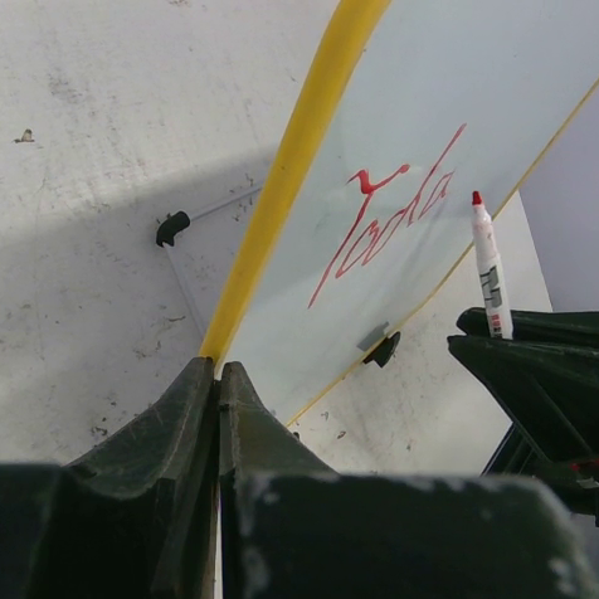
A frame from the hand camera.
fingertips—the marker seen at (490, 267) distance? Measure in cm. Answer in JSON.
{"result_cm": 14.5}
